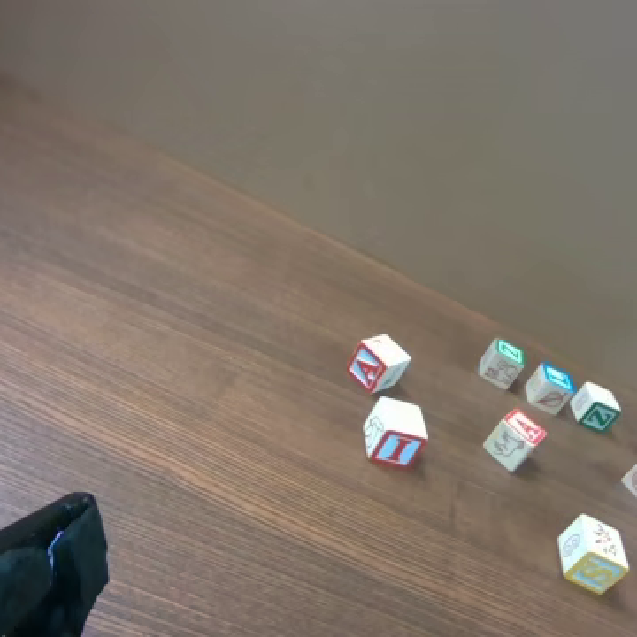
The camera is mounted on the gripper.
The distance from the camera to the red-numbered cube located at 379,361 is 41.3cm.
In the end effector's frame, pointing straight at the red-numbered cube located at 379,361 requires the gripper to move down.
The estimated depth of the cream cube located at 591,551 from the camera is 34.5cm.
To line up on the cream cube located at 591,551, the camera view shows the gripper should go down.
